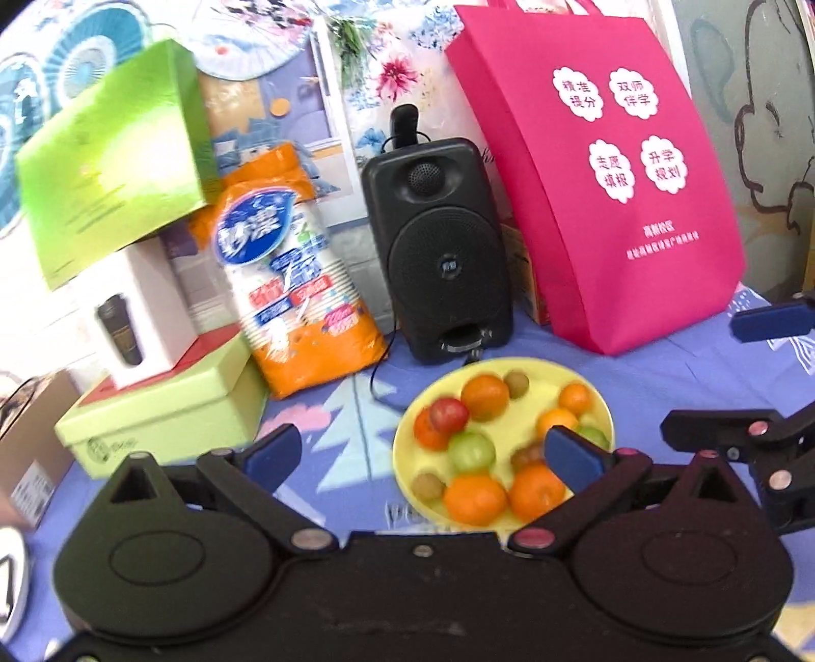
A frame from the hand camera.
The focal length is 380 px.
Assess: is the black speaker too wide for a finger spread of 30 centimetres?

no

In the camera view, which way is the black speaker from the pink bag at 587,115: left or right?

left

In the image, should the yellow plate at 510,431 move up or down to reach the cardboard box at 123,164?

up

